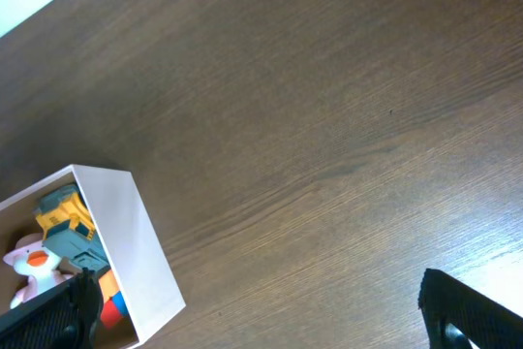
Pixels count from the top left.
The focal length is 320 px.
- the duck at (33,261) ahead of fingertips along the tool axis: 0.221 m
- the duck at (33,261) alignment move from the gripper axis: left: 0.264 m; down: 0.179 m
